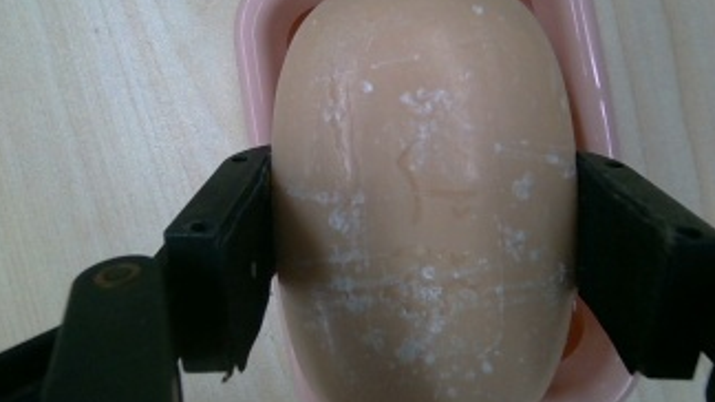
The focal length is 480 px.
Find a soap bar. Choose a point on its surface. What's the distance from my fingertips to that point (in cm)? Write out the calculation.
Where the fingertips would meet: at (410, 171), depth ~ 11.2 cm
Soap bar: at (427, 184), depth ~ 7.1 cm
Forward = object depth - fingertip depth = 7.1 - 11.2 = -4.1 cm
Right of the fingertips ~ -0.1 cm
Down from the fingertips ~ 0.0 cm
Total distance = sqrt(forward**2 + right**2 + down**2) = sqrt((-4.1)**2 + (-0.1)**2 + 0.0**2) = 4.1 cm
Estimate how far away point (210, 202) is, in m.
0.073
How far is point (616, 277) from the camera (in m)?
0.075
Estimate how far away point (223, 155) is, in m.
0.147
